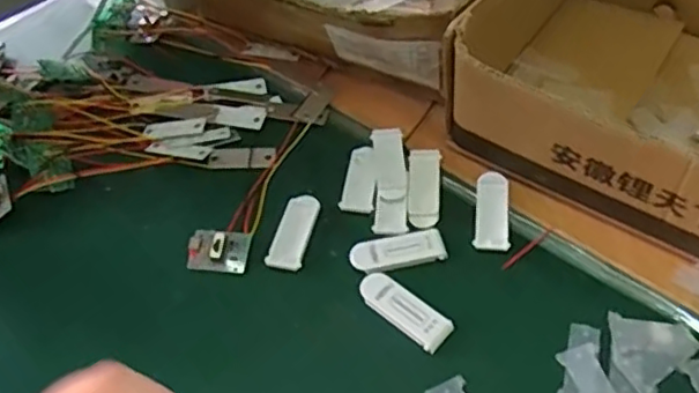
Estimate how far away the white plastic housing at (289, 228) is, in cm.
44.6
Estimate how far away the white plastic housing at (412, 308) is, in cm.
40.6
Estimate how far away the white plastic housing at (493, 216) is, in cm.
45.0
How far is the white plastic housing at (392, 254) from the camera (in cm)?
43.2
